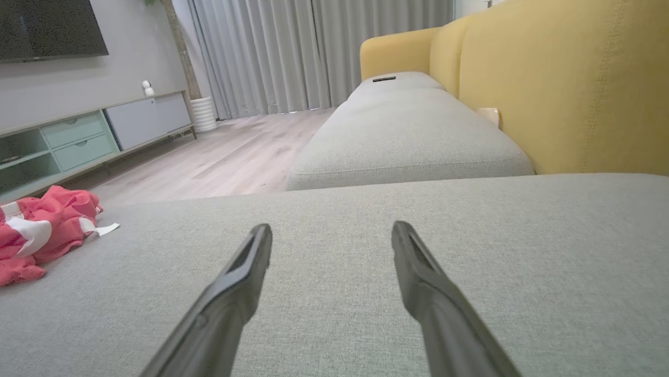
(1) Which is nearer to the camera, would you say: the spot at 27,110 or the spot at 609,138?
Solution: spot at 609,138
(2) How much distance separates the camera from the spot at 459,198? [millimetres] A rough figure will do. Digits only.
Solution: 384
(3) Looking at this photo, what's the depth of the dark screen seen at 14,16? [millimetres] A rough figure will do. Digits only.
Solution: 1810
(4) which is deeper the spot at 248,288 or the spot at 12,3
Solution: spot at 12,3
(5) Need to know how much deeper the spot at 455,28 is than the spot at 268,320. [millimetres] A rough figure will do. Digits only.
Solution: 1452
